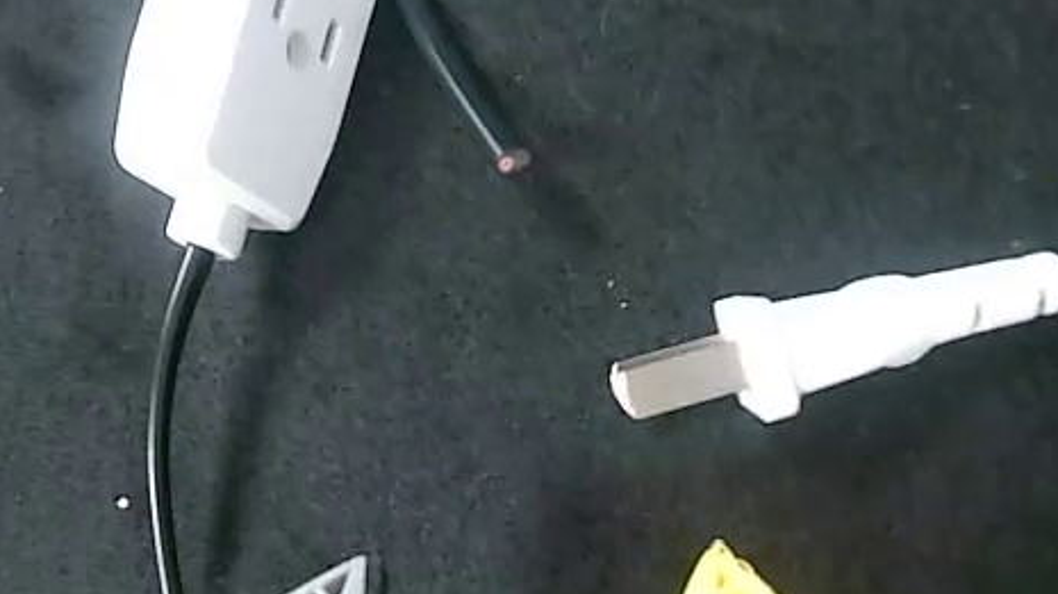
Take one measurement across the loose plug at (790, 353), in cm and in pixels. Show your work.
Real size ≈ 5.6 cm
Edges: (609, 380), (1055, 315)
Size in the image = √((1055 − 609)² + (380 − 315)²) = 451 px
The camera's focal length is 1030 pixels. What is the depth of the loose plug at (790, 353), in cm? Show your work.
Depth = focal length × real size ÷ size in the image = 1030 × 5.6 ÷ 451 = 12.8 cm
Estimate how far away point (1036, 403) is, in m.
0.13
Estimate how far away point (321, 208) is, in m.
0.17
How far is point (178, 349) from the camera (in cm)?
16.0
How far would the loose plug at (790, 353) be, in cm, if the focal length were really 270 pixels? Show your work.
Depth = focal length × real size ÷ size in the image = 270 × 5.6 ÷ 451 = 3.4 cm
